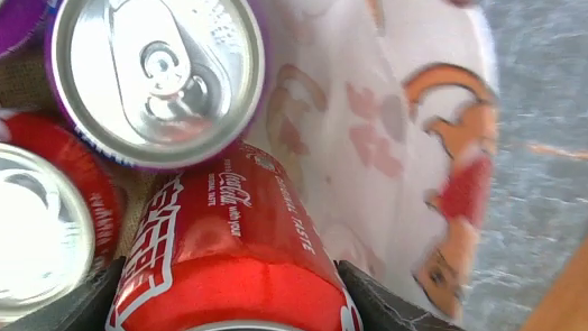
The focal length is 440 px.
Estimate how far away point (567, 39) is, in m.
0.244
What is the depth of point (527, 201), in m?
0.278
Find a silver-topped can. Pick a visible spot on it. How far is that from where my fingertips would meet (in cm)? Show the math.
Where the fingertips would meet: pixel (233, 275), depth ≈ 14.9 cm
Silver-topped can: pixel (155, 42), depth ≈ 11.3 cm
Forward = object depth - fingertip depth = 11.3 - 14.9 = -3.6 cm
Right of the fingertips ≈ -2.0 cm
Down from the fingertips ≈ -6.4 cm
Total distance = √(forward² + right² + down²) = √((-3.6)² + (-2.0)² + (-6.4)²) = 7.6 cm
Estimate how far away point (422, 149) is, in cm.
12.3
